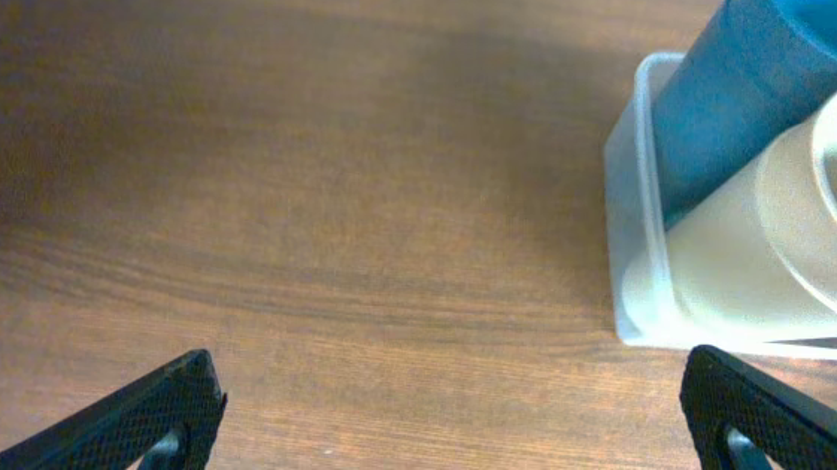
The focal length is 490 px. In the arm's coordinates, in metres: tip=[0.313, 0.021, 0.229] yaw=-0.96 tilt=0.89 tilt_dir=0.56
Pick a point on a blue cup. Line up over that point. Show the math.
Blue cup: pixel (821, 23)
Where the gripper would land: (429, 409)
Gap right in the picture: about 0.202 m
Gap up in the picture: about 0.188 m
Picture right, in the arm's axes = (cos(yaw), sin(yaw)) = (cos(-0.96), sin(-0.96)) = (0.574, -0.819)
Picture up, in the arm's axes = (-sin(yaw), cos(yaw)) = (0.819, 0.574)
Move = gap right * picture right + gap up * picture up = 0.202 * (0.574, -0.819) + 0.188 * (0.819, 0.574) = (0.270, -0.058) m
Target = tip + move = (0.313, 0.021) + (0.270, -0.058) = (0.583, -0.037) m
Distance to move = sqrt(0.270^2 + (-0.058)^2) = 0.276 m
Already lined up (within 0.02 m)? 0.276 >= 0.02, so no
